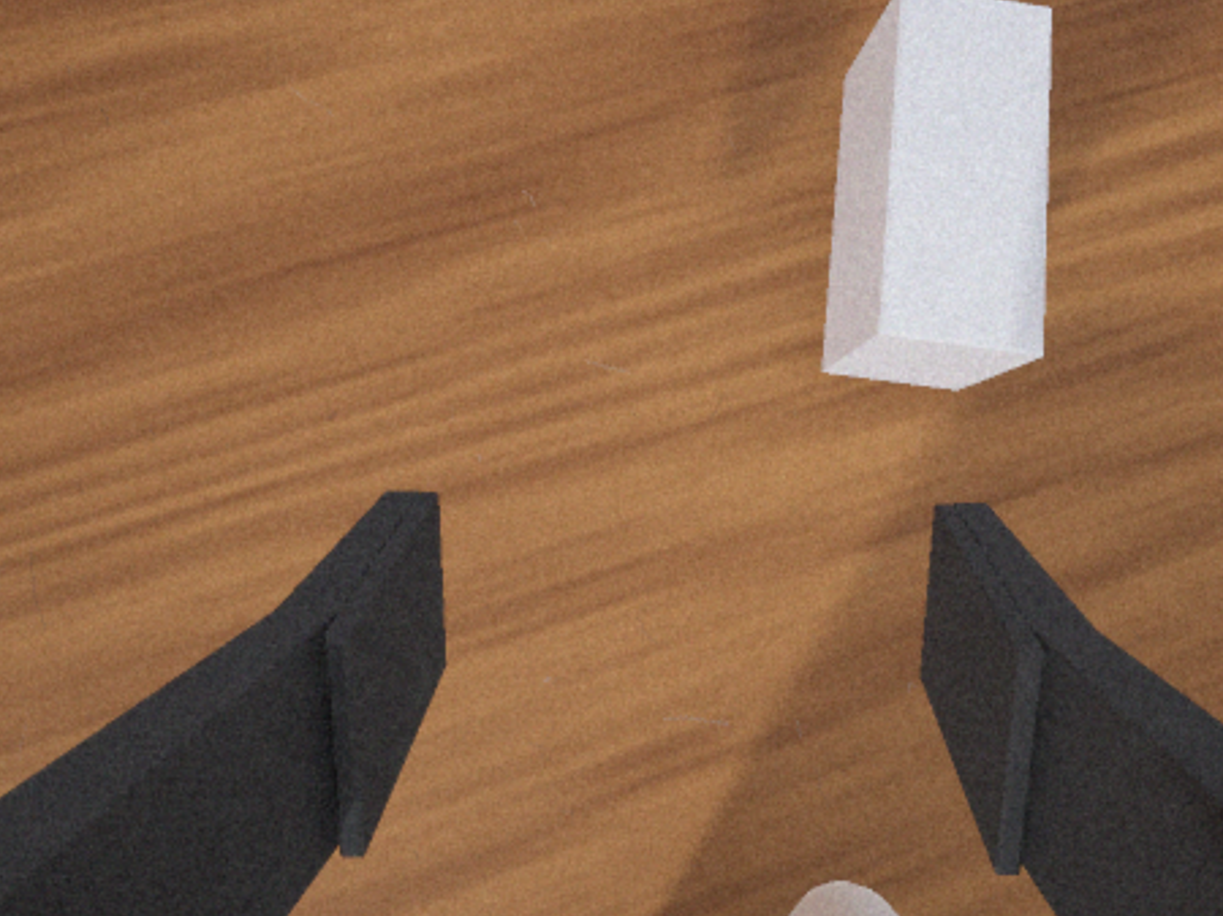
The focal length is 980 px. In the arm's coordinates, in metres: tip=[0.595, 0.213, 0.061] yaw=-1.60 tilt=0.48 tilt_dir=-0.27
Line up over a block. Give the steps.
Block: pixel (941, 194)
Going straight down, the gripper lands at: (637, 570)
Offset right in the image ≈ 0.050 m
Offset up in the image ≈ 0.068 m
Image right, in the arm's axes = (cos(yaw), sin(yaw)) = (cos(-1.60), sin(-1.60)) = (-0.029, -1.000)
Image up, in the arm's axes = (-sin(yaw), cos(yaw)) = (1.000, -0.029)
Move = offset right × image right + offset up × image up = 0.050 × (-0.029, -1.000) + 0.068 × (1.000, -0.029) = (0.067, -0.052) m
Target = tip + move = (0.595, 0.213) + (0.067, -0.052) = (0.662, 0.161) m
Distance to move = √(0.067² + (-0.052)²) = 0.085 m
Lined up before the move (within 0.02 m)? 0.085 ≥ 0.02, so no
